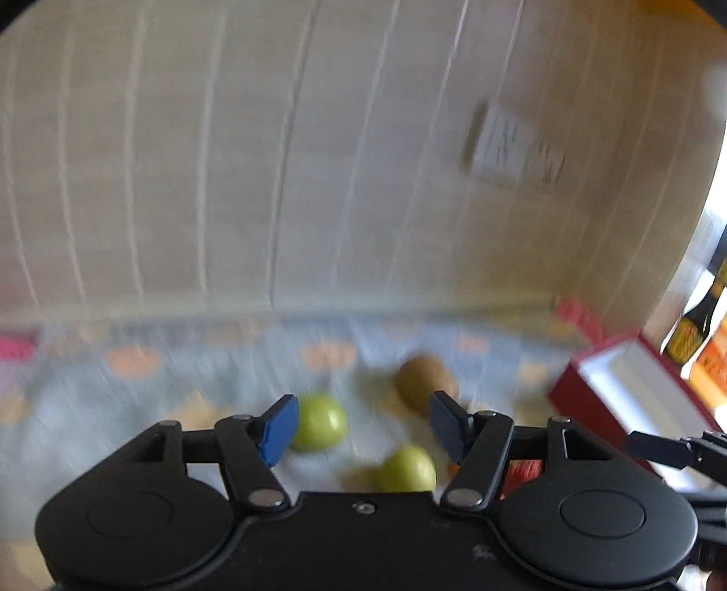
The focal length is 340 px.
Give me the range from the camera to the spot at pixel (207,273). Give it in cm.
approx. 32.5 cm
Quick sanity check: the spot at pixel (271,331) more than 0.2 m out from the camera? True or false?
true
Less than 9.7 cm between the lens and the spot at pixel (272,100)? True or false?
false
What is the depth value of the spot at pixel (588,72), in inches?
approx. 11.8 in
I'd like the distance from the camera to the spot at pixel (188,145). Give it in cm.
approx. 23.8 cm
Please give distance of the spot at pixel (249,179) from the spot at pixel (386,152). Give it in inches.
approx. 5.4 in
